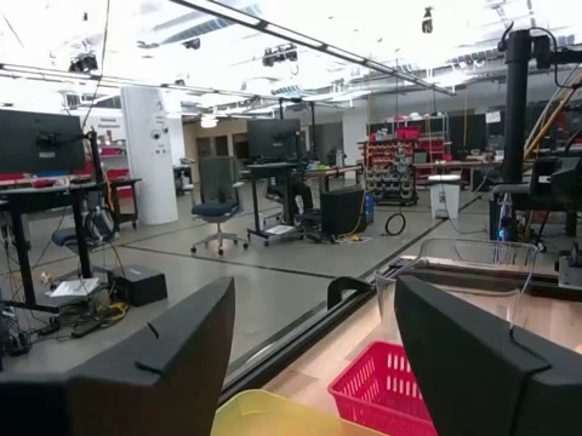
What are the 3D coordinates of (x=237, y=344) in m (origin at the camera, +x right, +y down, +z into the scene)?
(-0.333, 0.779, 2.393)

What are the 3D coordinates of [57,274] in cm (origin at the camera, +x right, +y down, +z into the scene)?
(-219.4, 53.0, 360.0)

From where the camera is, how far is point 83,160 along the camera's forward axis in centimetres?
299.7

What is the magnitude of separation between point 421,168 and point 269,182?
248.6cm

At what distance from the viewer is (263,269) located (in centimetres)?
385.2

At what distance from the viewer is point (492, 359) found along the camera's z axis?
0.214ft

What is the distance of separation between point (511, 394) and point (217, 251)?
4628 mm

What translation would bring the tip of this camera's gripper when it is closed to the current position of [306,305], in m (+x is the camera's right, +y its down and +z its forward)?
(0.103, 0.636, 2.818)

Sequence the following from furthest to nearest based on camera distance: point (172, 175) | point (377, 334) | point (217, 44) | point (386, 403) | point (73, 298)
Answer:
point (172, 175) → point (217, 44) → point (73, 298) → point (377, 334) → point (386, 403)

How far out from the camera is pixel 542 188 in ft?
1.893

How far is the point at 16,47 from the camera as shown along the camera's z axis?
453.6 cm

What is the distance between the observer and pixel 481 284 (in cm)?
72.8

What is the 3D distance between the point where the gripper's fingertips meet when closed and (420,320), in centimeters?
3.0

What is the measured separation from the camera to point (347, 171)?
218.30 inches

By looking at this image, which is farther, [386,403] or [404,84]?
[404,84]

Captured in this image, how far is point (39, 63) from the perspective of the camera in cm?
480.8

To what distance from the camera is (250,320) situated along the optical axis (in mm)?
2740

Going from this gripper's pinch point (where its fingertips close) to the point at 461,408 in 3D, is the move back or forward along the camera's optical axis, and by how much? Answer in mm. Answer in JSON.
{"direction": "back", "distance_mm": 35}

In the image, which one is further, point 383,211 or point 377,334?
point 383,211

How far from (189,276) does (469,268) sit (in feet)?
10.769

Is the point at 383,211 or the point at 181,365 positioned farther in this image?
the point at 383,211

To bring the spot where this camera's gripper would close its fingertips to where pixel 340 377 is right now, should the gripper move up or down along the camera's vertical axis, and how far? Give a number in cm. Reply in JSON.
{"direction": "down", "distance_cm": 13.1}

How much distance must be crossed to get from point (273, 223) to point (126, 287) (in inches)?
93.20

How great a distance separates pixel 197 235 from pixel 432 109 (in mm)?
3797

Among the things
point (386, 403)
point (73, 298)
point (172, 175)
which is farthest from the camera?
point (172, 175)

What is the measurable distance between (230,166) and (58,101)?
9.700 ft

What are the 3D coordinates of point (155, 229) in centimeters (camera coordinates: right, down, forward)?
(-201.2, 17.3, 577.3)
